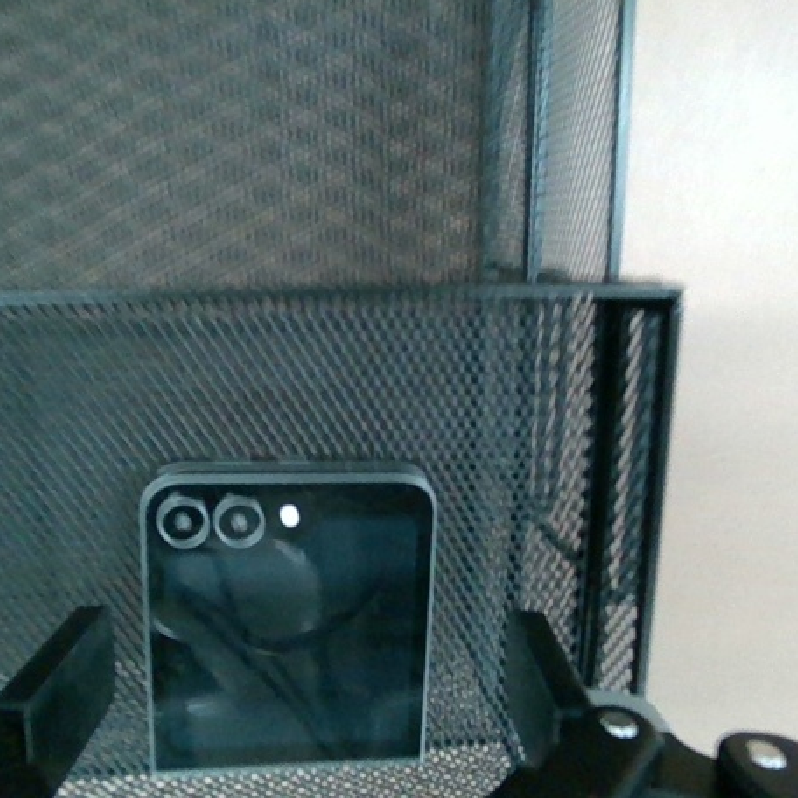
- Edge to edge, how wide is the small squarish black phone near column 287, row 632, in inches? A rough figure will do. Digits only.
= 3
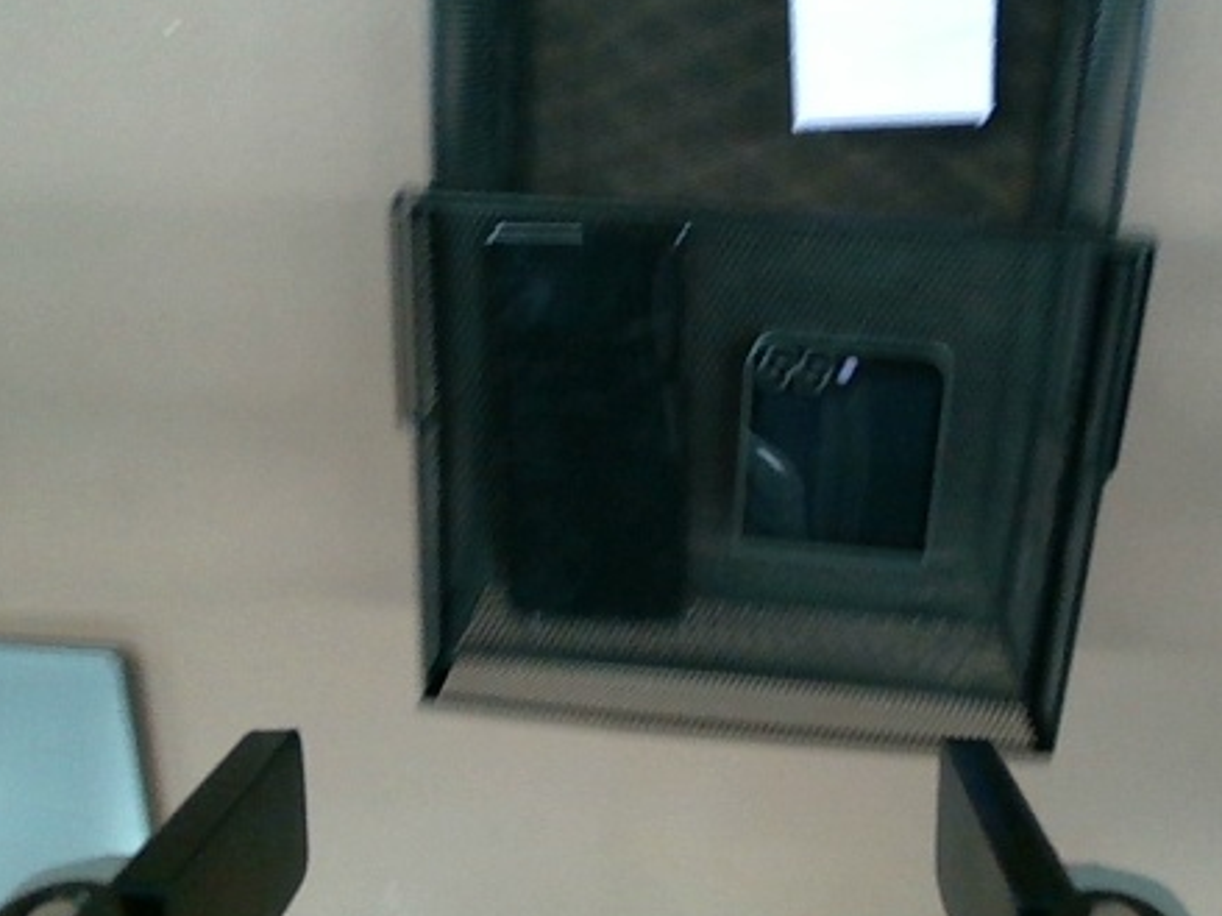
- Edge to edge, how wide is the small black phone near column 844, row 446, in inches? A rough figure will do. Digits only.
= 3
